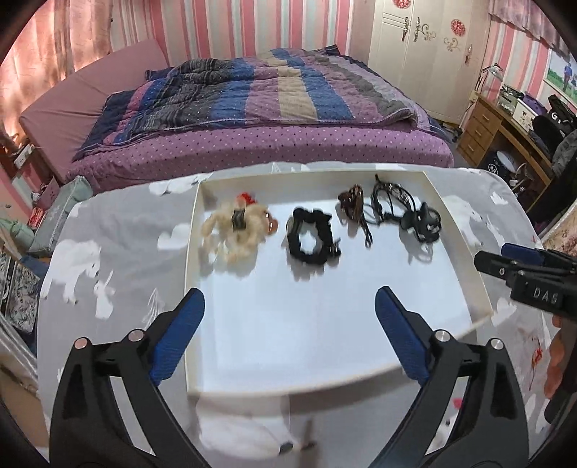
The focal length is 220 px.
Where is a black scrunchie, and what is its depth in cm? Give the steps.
Position in the image: (329, 251)
Endpoints: (287, 233), (332, 239)
Size in pixels = sqrt((332 - 287)^2 + (239 - 233)^2) = 45 px
Physical size ≈ 5.0 cm
Depth = focal length * physical size / size in pixels = 220 * 5.0 / 45 = 24.4 cm
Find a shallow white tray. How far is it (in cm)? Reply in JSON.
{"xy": [283, 327], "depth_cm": 20.1}
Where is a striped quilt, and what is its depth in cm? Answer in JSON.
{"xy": [279, 86], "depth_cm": 108.9}
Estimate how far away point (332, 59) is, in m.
1.693
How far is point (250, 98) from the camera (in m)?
0.978
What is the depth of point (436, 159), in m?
0.938
